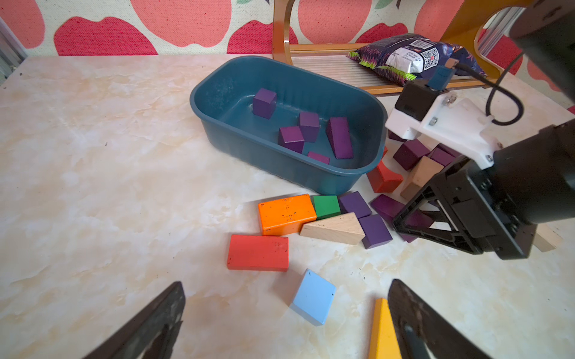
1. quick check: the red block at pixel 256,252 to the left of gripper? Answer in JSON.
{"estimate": true}
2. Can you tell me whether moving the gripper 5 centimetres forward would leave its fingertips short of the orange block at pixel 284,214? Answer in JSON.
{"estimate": true}
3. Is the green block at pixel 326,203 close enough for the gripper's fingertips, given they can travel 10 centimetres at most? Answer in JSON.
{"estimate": false}
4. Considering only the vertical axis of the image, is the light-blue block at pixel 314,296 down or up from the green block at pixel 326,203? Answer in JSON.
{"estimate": "down"}
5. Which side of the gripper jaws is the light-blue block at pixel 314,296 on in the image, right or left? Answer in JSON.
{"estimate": "right"}
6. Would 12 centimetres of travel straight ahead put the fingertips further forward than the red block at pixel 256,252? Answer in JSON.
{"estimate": true}
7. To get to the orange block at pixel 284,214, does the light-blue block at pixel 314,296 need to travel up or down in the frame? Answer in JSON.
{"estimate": "up"}
